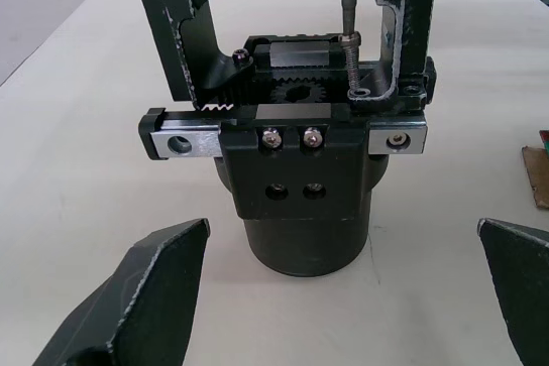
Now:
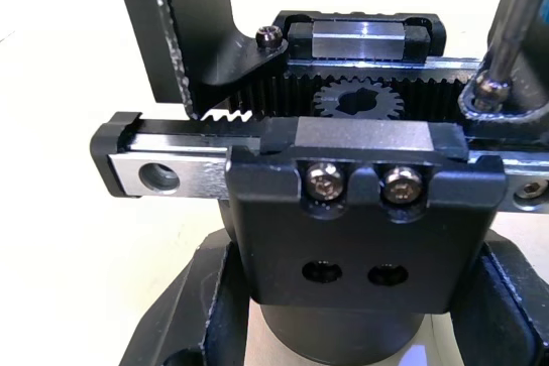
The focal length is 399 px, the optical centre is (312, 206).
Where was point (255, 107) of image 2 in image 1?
[235, 101]
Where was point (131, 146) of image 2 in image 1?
[162, 127]
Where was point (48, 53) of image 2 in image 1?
[61, 71]
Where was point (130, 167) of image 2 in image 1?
[162, 139]
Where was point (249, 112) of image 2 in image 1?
[232, 104]
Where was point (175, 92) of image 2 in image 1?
[186, 94]
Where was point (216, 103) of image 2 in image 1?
[210, 99]
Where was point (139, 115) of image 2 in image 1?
[164, 109]
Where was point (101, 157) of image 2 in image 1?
[145, 135]
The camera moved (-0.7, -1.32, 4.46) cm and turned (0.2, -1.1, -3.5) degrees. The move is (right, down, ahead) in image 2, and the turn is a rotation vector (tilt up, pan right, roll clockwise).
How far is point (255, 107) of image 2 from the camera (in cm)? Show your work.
In image 1: (235, 101)
Lens distortion: small
Without the rotation = (235, 101) rotated by (-0.2, 1.1, 3.5) degrees = (249, 99)
Parallax in y = 99 - 107 = -8 px, too small to triangulate
Depth by eye ≈ 7.8 cm
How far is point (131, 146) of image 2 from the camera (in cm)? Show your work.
In image 1: (162, 127)
Lens distortion: small
Without the rotation = (162, 127) rotated by (-0.2, 1.1, 3.5) degrees = (176, 120)
Parallax in x = 176 - 131 = 45 px
Pixels from centre = 176 - 312 = -136 px
Depth = (focal length * move right - pixels from centre * move ahead) / parallax = (399 * (-0.7) - (-136) * 4.46) / 45 = (-279.3 - (-606.56)) / 45 = 327.26 / 45 = 7.3 cm
